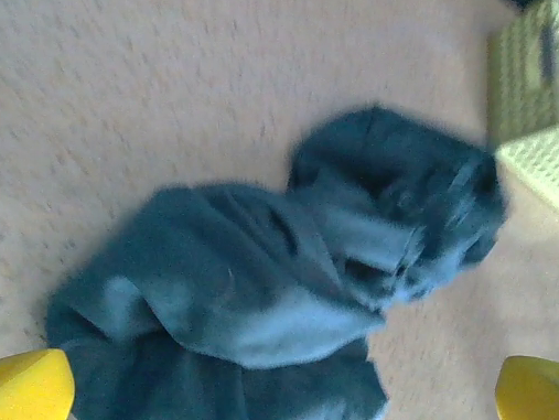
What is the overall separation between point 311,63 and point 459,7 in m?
0.312

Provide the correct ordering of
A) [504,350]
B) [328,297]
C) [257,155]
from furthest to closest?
[504,350], [257,155], [328,297]

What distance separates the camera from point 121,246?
0.658 feet

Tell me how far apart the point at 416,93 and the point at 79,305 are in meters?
0.382

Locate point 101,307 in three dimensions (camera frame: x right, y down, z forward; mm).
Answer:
(-78, 43, 186)

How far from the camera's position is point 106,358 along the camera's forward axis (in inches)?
7.54

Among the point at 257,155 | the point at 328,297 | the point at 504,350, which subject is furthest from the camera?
the point at 504,350

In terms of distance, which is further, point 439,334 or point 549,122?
point 549,122

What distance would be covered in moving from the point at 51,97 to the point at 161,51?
0.078 meters

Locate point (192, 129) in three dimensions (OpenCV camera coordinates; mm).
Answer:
(-56, -52, 277)

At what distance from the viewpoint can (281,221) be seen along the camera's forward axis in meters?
0.216

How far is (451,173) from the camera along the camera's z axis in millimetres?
294

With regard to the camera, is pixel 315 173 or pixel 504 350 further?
pixel 504 350

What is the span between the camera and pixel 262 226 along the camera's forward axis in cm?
20.8

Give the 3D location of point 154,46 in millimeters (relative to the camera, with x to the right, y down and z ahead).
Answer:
(-79, -104, 274)

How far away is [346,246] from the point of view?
0.267 metres

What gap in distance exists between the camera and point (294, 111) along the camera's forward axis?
0.335 meters

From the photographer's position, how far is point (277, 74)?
0.333 metres

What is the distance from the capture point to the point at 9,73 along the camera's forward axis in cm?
21.9

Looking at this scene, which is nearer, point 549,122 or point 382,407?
point 382,407

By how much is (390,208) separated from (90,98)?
0.196 metres

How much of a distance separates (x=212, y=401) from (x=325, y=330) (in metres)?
0.060

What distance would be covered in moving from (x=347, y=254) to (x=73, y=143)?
6.74 inches
